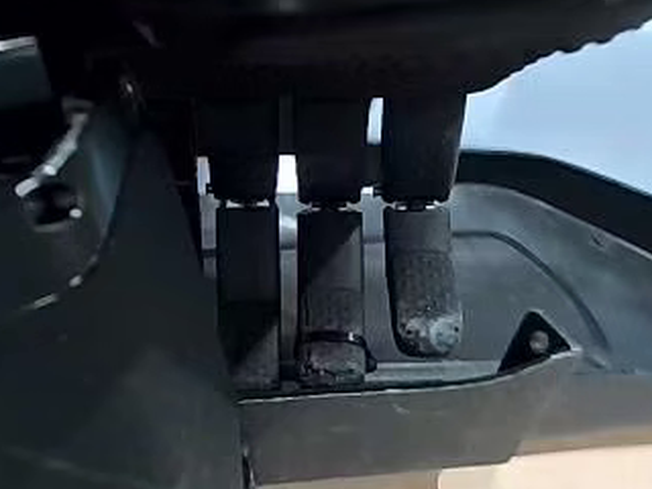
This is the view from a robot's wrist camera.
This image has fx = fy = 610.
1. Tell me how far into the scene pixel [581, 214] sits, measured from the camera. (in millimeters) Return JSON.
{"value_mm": 252}
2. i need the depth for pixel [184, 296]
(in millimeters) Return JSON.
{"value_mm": 62}
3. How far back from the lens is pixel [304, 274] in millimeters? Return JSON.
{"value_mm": 127}
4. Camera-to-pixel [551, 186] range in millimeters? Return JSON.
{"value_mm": 253}
